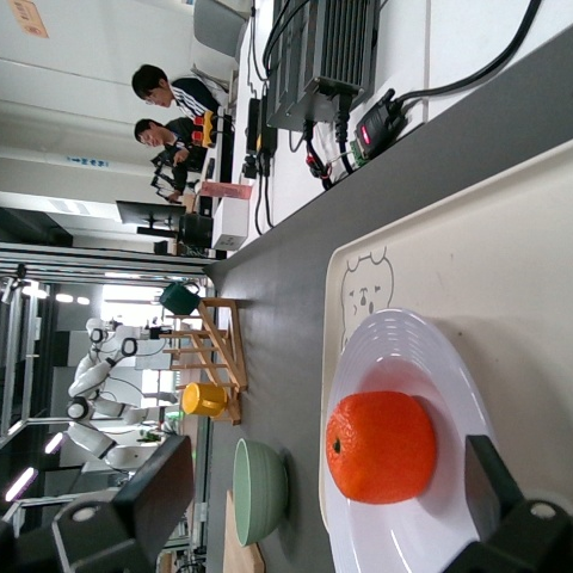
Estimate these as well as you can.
Query: Is the width of the orange at column 379, row 432 under 5 cm? Reply YES or NO.
Result: NO
Query: As the camera sees it, how much left or right, up or down, and forward or back does the plate at column 395, row 351 need to travel to get to the tray at column 570, row 273? [centimeters]
Result: right: 6.8, up: 4.7, back: 9.4
Query: If you use the tray at column 570, row 273 as a reference, is the orange at column 379, row 432 on the left or the right in the photo?
Result: left
Query: I need the image direction: is the orange at column 379, row 432 up or down from the tray at column 570, row 273 in this shot?
Result: down
